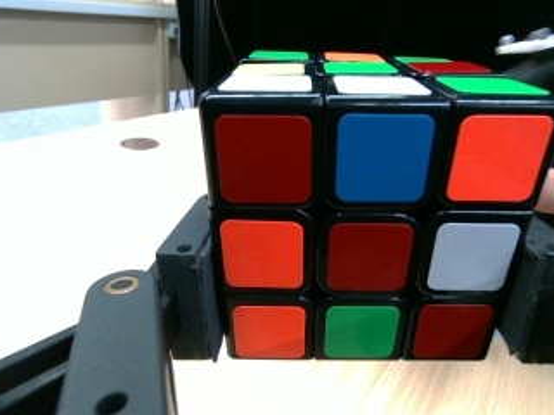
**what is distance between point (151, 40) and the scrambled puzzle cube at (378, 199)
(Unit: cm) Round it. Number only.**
197

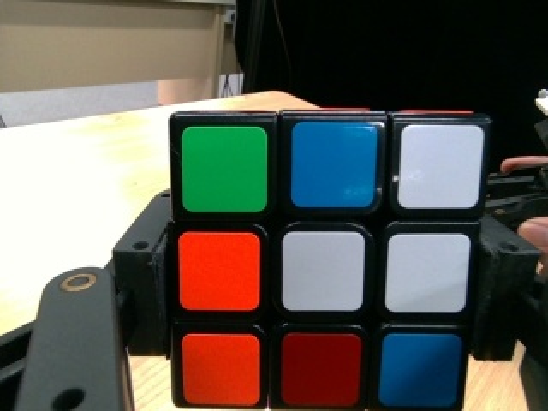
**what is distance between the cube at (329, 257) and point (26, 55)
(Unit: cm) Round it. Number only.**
161

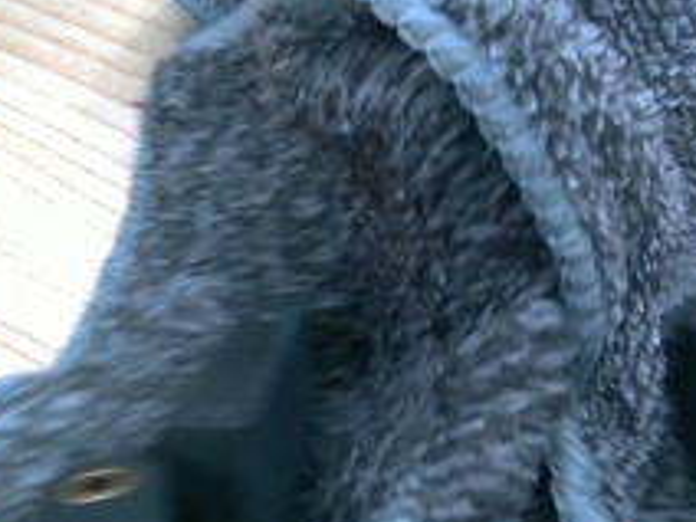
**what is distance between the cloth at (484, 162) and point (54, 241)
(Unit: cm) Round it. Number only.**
8

